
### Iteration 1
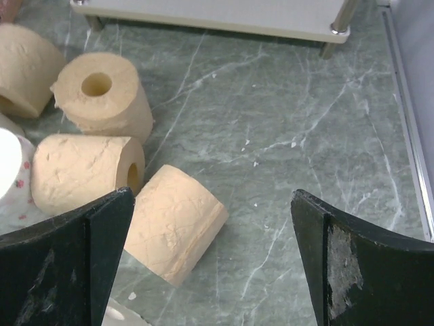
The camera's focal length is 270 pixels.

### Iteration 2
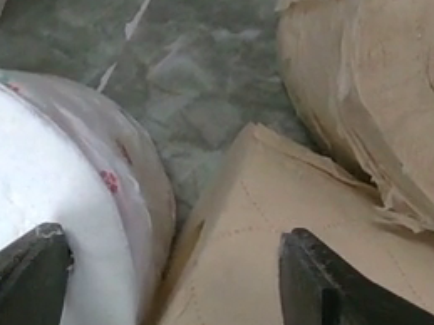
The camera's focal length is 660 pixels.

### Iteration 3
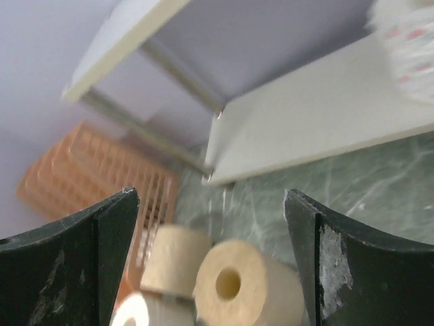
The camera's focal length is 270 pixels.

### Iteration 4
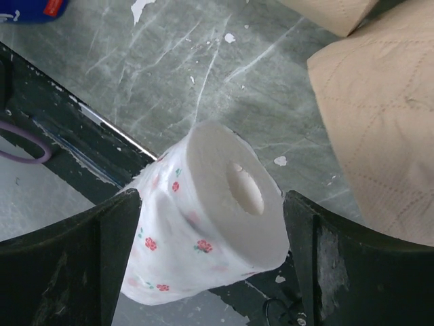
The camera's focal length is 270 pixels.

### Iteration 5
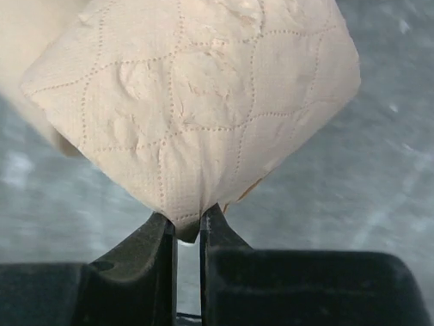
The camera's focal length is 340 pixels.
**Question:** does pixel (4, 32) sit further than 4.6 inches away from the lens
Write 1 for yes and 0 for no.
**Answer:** 1

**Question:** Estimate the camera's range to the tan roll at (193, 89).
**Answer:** About 4.2 inches.

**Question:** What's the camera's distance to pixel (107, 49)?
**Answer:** About 4.2 inches.

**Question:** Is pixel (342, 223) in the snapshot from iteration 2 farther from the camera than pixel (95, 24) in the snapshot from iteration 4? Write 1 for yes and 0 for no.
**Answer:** 0

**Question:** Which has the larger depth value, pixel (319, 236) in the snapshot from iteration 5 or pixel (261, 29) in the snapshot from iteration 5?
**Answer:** Pixel (319, 236) in the snapshot from iteration 5.

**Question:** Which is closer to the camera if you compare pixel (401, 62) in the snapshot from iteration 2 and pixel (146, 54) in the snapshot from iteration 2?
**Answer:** Pixel (401, 62) in the snapshot from iteration 2.

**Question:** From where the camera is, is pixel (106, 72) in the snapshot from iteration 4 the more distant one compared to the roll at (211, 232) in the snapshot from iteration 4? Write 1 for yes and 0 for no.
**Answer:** 1

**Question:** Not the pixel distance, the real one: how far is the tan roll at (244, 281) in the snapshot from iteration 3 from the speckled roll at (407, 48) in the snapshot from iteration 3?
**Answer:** About 12.4 inches.

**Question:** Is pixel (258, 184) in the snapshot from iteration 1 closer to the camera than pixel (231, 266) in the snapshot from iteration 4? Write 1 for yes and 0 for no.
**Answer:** 0

